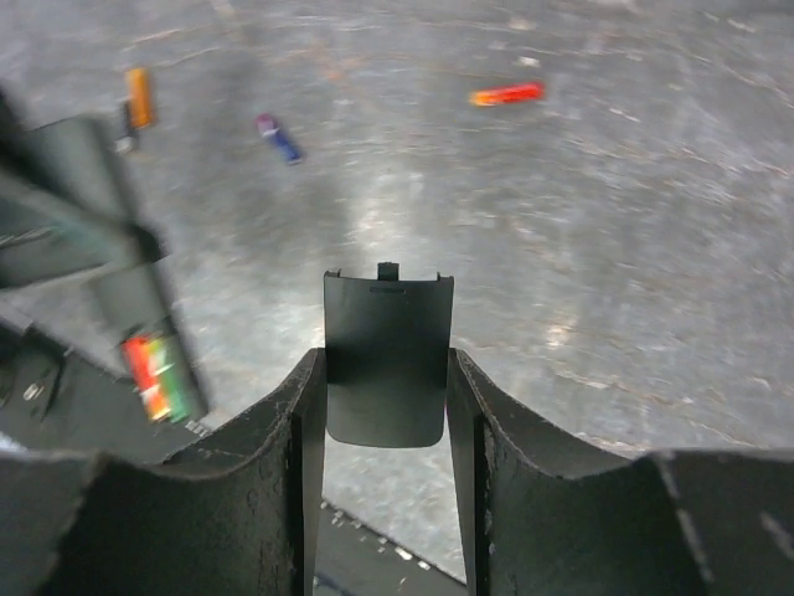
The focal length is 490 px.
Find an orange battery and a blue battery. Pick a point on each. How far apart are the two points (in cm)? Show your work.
Orange battery: pixel (142, 106), depth ≈ 38.2 cm
Blue battery: pixel (268, 127), depth ≈ 35.7 cm
Difference in the image plane ≈ 11.1 cm
Depth difference = 38.2 - 35.7 = 2.5 cm
Distance = √(difference in the image plane² + depth difference²) = √(11.1² + 2.5²) = 11.4 cm
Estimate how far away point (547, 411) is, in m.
0.332
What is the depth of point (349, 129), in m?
0.348
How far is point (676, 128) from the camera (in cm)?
29.5
